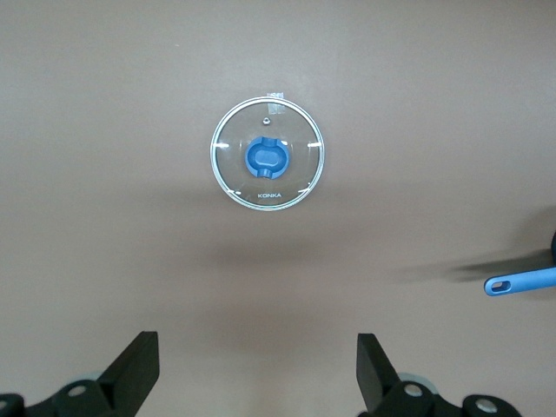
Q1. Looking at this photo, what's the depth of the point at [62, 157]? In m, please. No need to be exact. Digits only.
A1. 0.50

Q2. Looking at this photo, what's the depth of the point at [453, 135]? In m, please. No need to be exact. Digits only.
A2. 0.52

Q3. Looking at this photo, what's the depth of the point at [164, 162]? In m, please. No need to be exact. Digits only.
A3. 0.51

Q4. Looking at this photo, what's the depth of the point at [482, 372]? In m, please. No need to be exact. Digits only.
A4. 0.63

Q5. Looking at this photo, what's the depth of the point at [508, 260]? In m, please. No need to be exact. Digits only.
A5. 0.57

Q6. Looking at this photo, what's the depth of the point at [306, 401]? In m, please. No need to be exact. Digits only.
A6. 0.62

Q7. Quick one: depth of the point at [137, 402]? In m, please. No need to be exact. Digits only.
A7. 0.13

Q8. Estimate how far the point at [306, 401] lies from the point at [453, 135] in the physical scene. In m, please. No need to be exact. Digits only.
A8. 0.53

